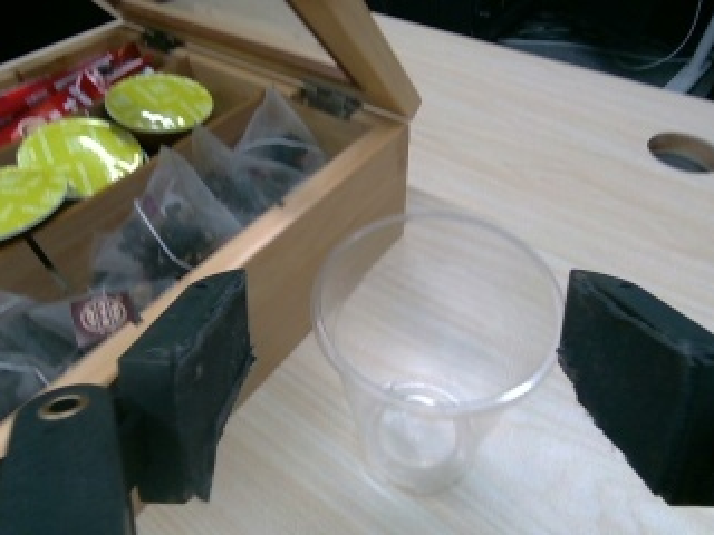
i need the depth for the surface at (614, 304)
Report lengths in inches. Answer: The camera is 3.2 in from the surface at (614, 304).
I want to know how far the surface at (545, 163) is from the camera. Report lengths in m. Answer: Somewhere near 0.331 m.
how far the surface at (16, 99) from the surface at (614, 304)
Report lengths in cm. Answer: Around 29.3 cm.
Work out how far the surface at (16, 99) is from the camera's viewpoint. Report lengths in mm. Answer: Close to 251 mm.
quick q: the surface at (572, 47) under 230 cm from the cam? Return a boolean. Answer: true
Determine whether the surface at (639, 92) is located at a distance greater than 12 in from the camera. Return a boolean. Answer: true
